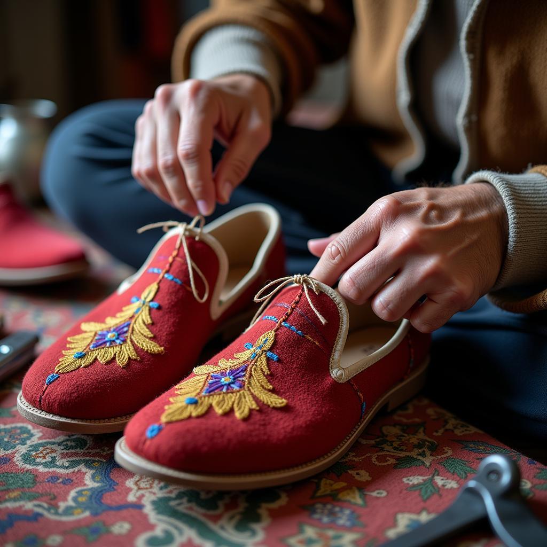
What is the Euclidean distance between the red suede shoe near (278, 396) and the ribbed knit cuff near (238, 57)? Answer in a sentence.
My estimate is 37 cm.
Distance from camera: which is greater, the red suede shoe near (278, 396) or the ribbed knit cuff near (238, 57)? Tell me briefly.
Probably the ribbed knit cuff.
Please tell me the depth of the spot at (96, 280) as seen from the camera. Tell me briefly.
92 cm, roughly.
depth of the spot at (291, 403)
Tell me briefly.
54 cm, roughly.
